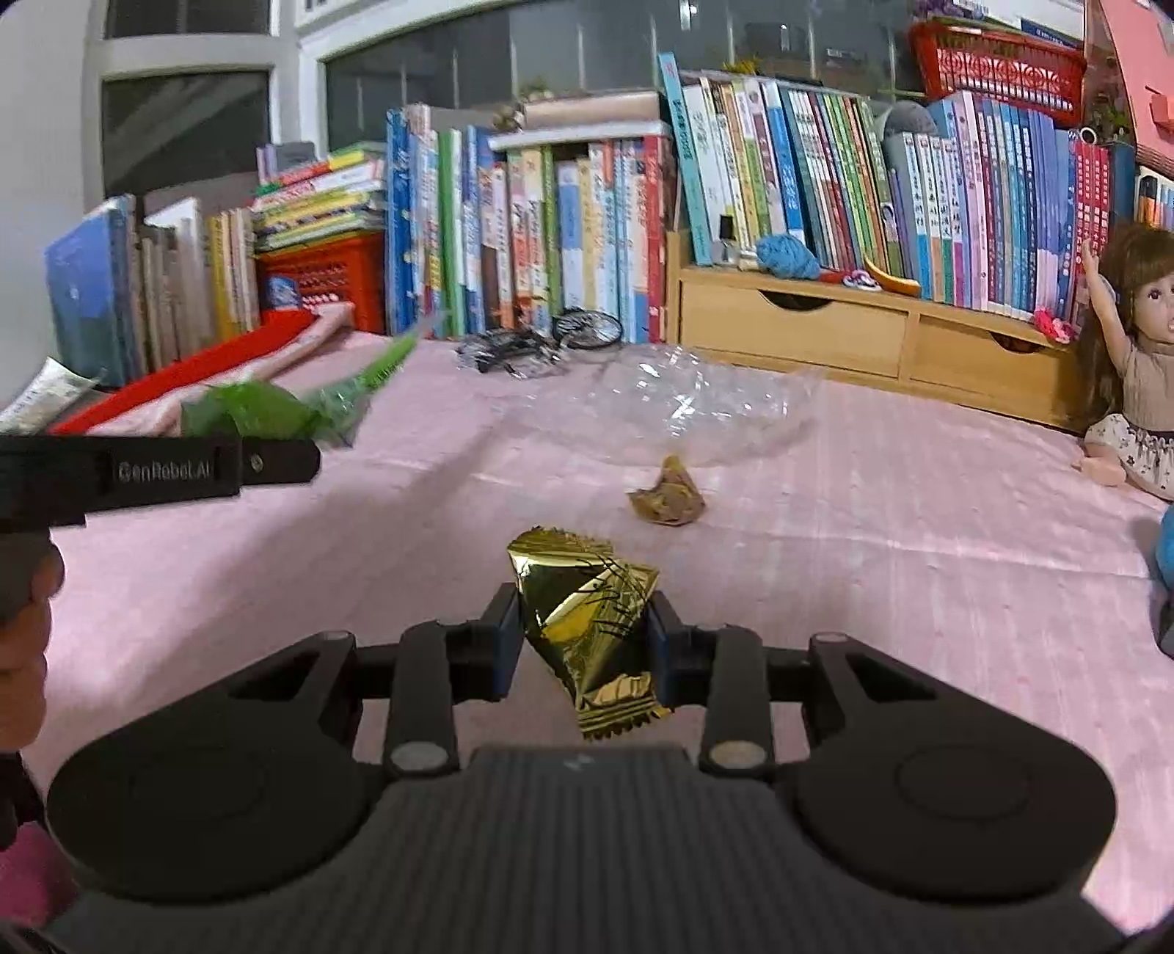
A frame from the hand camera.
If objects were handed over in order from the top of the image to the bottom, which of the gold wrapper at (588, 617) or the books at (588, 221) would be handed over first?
the books
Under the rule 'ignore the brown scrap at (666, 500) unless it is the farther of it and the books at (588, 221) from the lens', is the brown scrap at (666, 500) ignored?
yes
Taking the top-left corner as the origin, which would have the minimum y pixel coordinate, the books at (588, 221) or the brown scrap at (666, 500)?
the books
